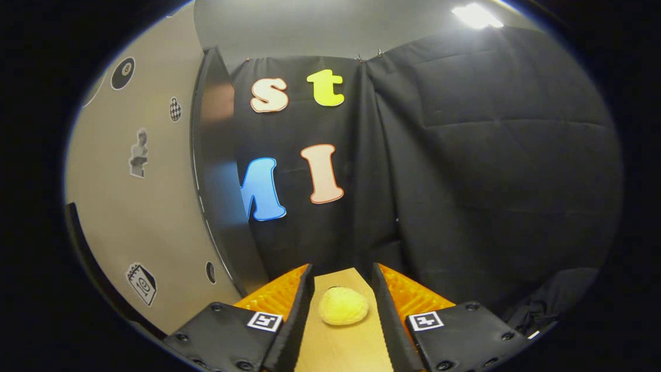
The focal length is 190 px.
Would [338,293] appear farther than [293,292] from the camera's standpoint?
Yes

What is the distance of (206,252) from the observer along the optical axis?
0.841 ft

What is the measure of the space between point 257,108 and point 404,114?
0.684m

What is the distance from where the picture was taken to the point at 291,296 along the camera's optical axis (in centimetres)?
9.5

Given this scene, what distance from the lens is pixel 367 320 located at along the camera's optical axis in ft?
1.521

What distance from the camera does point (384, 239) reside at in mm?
904

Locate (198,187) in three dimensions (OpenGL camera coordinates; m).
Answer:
(-0.238, -0.002, -0.275)

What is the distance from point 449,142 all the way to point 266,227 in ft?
2.836

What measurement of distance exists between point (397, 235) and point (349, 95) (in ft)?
2.929

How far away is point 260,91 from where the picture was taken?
75.9cm

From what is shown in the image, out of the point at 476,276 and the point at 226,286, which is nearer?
the point at 226,286

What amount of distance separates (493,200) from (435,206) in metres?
0.256

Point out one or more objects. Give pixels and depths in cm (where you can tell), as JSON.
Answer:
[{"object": "wooden table", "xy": [336, 355]}, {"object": "round yellow coaster", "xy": [343, 306], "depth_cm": 46.2}]

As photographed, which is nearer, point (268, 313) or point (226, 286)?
point (268, 313)

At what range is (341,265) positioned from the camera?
36.09 inches

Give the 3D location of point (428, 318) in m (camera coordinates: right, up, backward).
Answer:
(0.044, -0.069, -0.056)

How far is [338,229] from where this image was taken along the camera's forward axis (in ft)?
2.975

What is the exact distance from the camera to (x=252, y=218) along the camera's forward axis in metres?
0.741
